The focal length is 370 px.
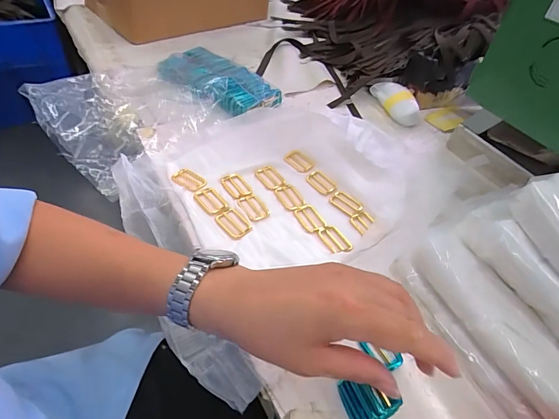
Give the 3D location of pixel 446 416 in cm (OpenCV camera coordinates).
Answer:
(15.7, 19.4, 34.7)

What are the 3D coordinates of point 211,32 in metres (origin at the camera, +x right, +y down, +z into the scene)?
(-0.155, -0.406, 0.850)

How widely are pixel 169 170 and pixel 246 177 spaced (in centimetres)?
10.9

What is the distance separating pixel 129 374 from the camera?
44.9cm

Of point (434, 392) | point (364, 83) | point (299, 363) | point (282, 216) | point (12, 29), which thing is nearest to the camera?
point (299, 363)

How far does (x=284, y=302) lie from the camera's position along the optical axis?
0.26 meters

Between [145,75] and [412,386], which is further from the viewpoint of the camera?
[145,75]

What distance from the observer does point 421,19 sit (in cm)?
84.4

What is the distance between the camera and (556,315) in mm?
345

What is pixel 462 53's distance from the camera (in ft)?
2.31

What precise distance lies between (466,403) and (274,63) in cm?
69.7

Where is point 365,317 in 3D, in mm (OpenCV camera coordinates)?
(56, 71, 242)

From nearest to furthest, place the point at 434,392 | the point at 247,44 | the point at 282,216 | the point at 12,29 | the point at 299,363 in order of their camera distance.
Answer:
the point at 299,363, the point at 434,392, the point at 282,216, the point at 247,44, the point at 12,29

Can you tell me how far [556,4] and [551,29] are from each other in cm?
2.5

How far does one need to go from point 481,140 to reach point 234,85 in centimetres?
41.7

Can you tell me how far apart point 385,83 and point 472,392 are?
0.56m

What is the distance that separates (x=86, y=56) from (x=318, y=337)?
30.54 inches

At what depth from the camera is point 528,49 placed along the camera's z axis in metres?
0.37

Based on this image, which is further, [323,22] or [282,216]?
[323,22]

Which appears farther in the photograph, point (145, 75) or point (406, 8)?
point (406, 8)

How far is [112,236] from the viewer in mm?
340

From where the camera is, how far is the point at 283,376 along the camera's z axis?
353 mm

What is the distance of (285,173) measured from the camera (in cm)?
56.1
